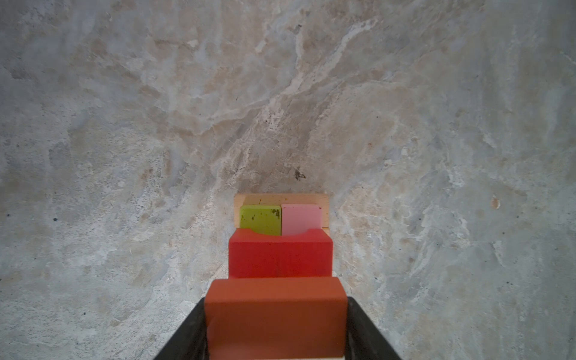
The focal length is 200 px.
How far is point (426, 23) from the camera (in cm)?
16.6
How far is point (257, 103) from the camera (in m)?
0.167
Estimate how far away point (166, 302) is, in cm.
17.7
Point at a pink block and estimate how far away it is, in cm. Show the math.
Location: (302, 216)
Edge pixels: (281, 219), (321, 219)
Size in the image = 321 - 281 = 40 px
Real size ≈ 2.8 cm
Distance from the camera = focal length × real size / size in the image = 200 × 2.8 / 40 = 14.0 cm
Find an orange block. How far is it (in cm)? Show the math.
Location: (271, 318)
Edge pixels: (206, 319), (346, 316)
Size in the image = √((346 - 206)² + (319 - 316)²) = 140 px
Real size ≈ 5.1 cm
Distance from the camera = focal length × real size / size in the image = 200 × 5.1 / 140 = 7.3 cm
